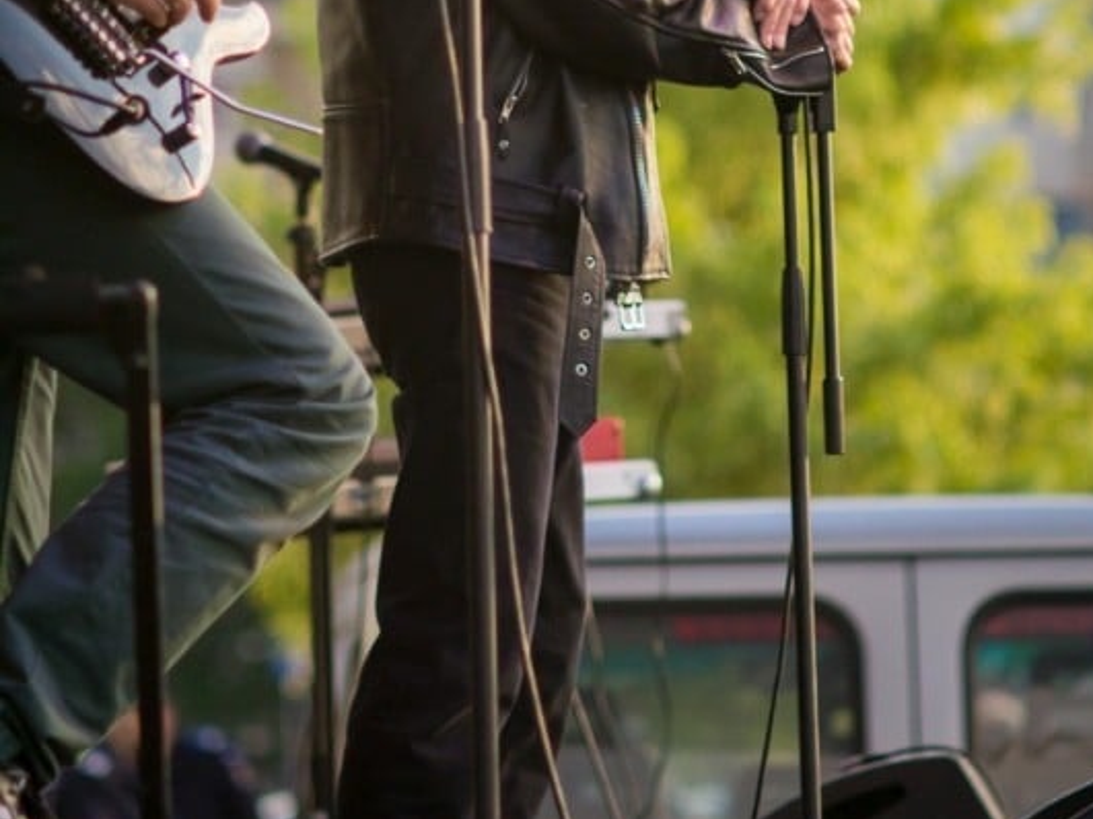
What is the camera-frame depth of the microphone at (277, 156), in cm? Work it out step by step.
Opposite edges: (234, 142), (321, 176)
True size parallel to the image plane ≈ 19.2 cm
Apparent size = √((321 − 234)² + (176 − 142)²) = 93 px
Focal length ≈ 5550 px
Distance from the camera = focal length × true size ÷ apparent size = 5550 × 19.2 ÷ 93 = 1145.8 cm
